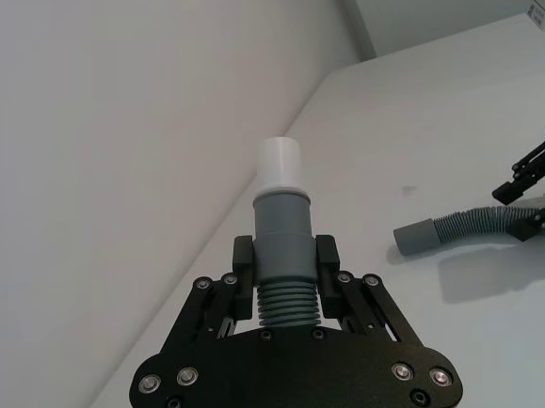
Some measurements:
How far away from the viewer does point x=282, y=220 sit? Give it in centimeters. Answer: approximately 17.2cm
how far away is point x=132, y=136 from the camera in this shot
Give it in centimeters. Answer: approximately 44.8cm
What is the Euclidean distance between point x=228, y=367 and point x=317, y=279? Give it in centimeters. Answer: approximately 6.5cm
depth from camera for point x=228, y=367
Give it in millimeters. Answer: approximately 112mm
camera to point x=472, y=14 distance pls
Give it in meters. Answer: approximately 0.773m
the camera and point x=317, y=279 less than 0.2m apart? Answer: yes
